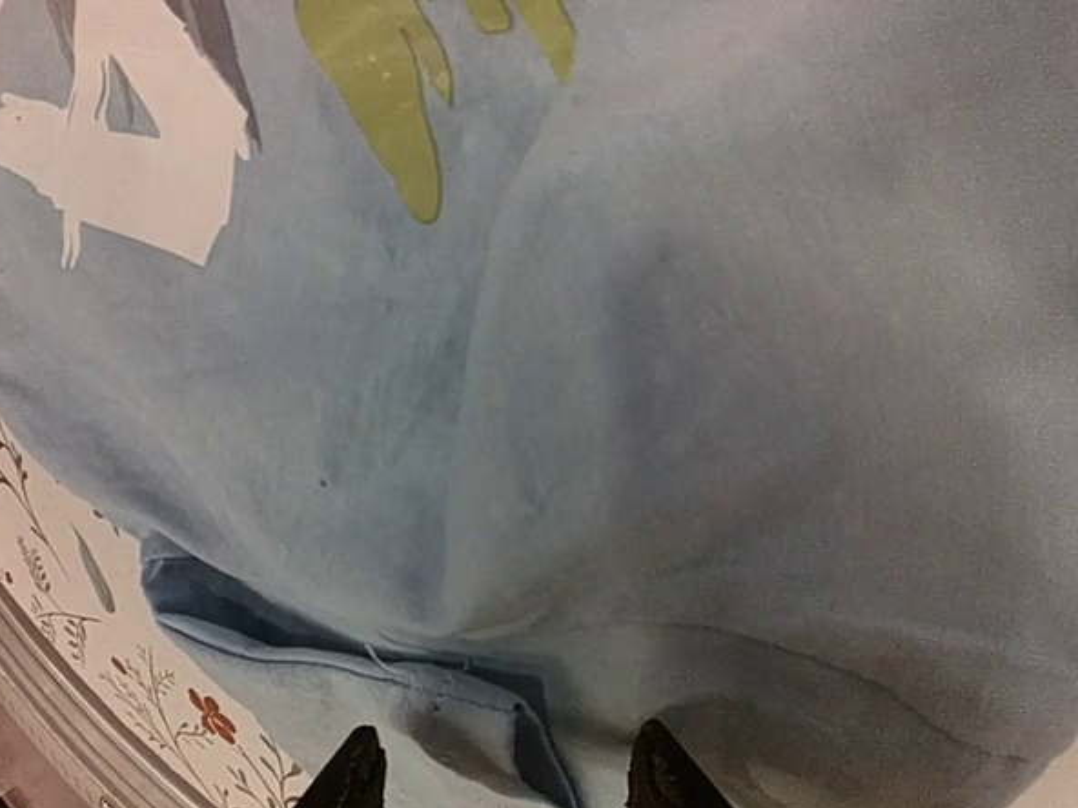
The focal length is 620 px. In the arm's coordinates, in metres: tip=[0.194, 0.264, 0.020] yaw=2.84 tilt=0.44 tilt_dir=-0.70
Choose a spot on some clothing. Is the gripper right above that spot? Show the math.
Clothing: at (578, 373)
Where the gripper would land: (529, 715)
Offset right in the picture ≈ 0.008 m
Offset up in the picture ≈ 0.060 m
Picture right, in the arm's axes = (cos(yaw), sin(yaw)) = (cos(2.84), sin(2.84)) = (-0.955, 0.297)
Picture up, in the arm's axes = (-sin(yaw), cos(yaw)) = (-0.297, -0.955)
Move = offset right × picture right + offset up × picture up = 0.008 × (-0.955, 0.297) + 0.060 × (-0.297, -0.955) = (-0.025, -0.055) m
Target = tip + move = (0.194, 0.264) + (-0.025, -0.055) = (0.169, 0.209) m
Length of the move = √((-0.025)² + (-0.055)²) = 0.060 m
Lined up (within 0.02 m)? 0.060 ≥ 0.02, so no
